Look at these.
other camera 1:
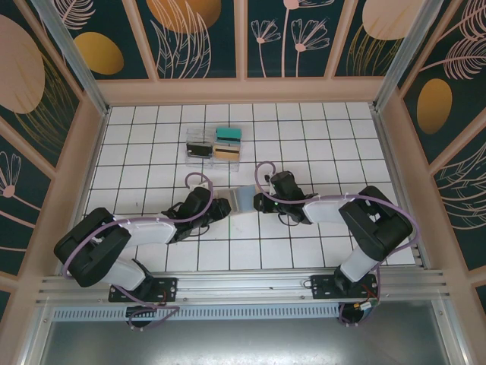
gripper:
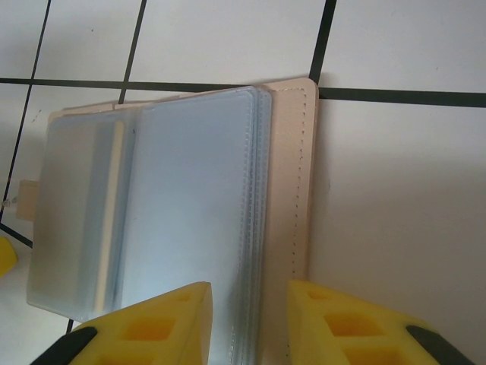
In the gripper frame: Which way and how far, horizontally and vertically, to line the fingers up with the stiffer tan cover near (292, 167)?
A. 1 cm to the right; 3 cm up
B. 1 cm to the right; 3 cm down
A. 1 cm to the right; 3 cm up
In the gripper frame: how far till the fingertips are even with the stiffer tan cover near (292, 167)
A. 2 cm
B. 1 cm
A. 2 cm
